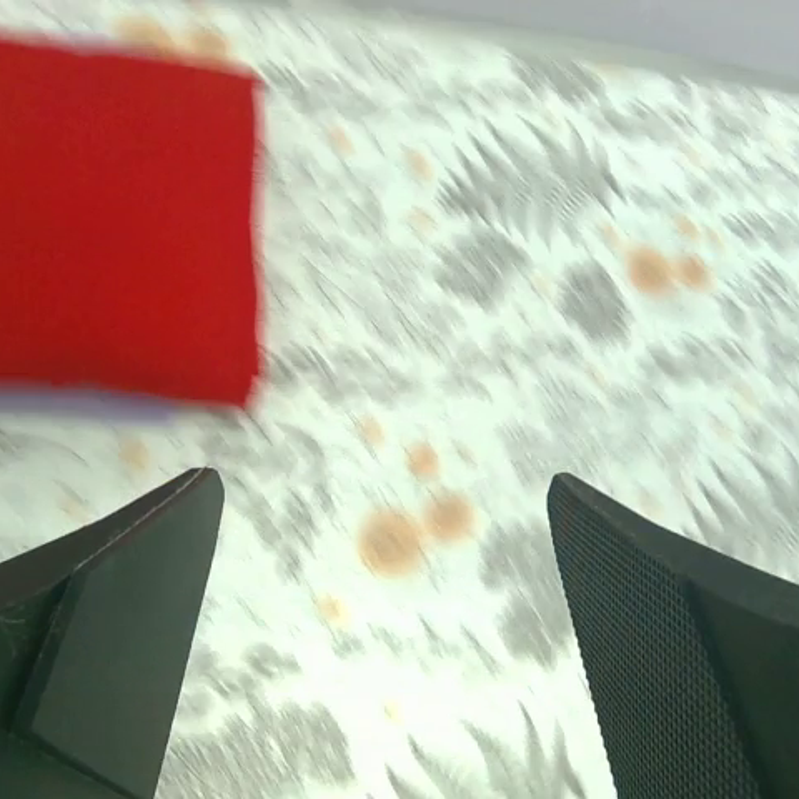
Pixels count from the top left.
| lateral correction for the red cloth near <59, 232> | left |
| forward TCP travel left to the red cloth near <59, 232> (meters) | 0.210 |
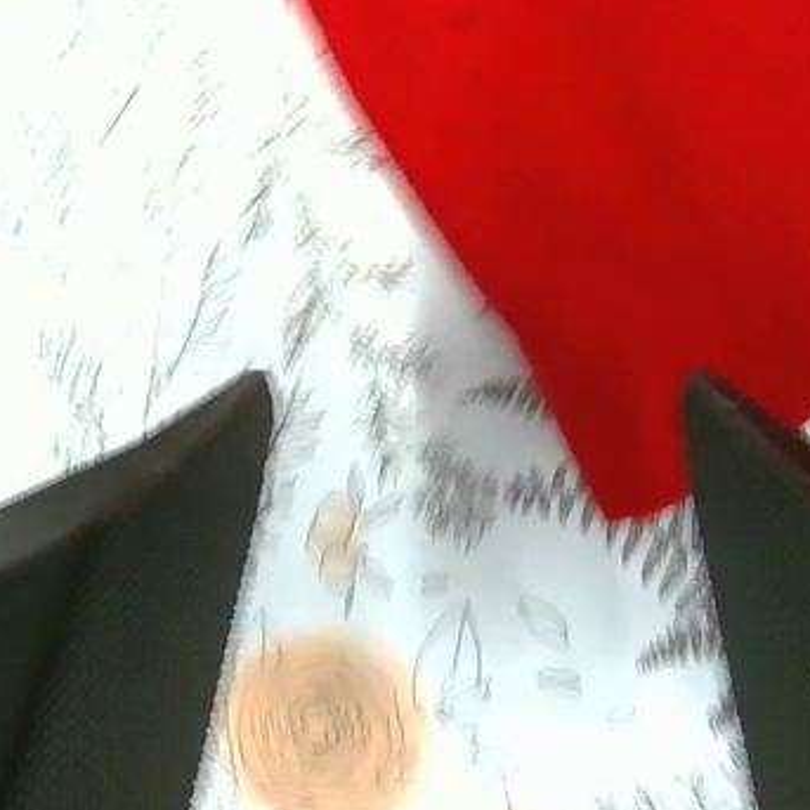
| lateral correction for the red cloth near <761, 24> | right |
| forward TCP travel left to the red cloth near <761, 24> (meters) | 0.072 |
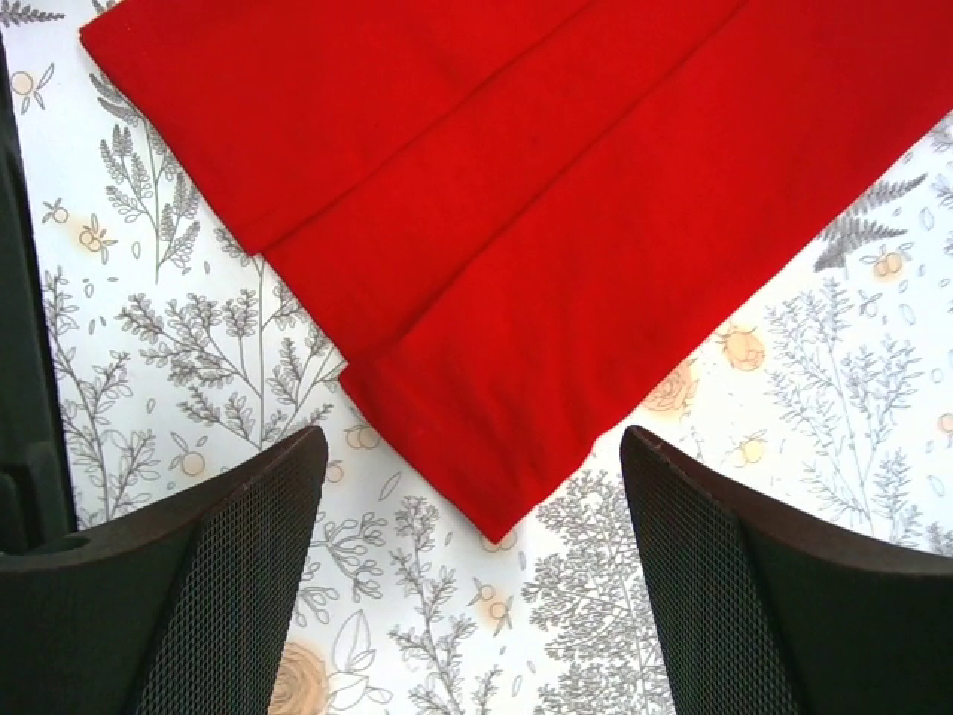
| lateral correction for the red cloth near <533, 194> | right |
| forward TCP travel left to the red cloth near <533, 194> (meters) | 0.129 |
